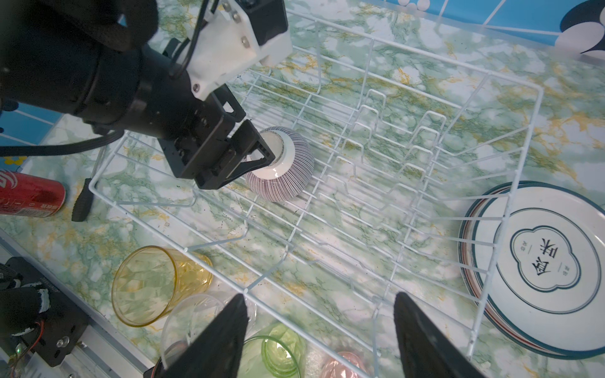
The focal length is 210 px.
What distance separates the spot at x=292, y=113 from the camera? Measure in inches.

15.4 in

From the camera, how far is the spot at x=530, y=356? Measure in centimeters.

26.4 cm

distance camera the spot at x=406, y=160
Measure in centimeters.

34.6 cm

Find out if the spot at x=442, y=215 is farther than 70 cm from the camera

no

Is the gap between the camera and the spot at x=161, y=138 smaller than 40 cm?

yes

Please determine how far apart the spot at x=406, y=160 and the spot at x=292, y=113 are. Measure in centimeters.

21.6 cm

